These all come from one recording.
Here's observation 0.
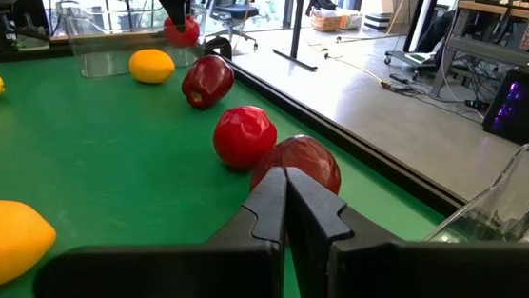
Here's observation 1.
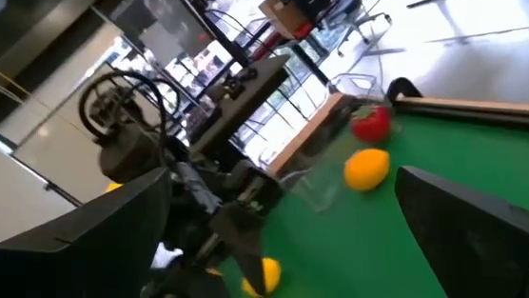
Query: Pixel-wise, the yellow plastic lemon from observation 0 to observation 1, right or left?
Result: Right.
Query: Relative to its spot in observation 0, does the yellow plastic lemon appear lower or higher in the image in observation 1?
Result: Lower.
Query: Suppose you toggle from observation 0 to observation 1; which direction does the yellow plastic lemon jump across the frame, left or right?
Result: Right.
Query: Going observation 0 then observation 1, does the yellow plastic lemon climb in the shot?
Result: No.
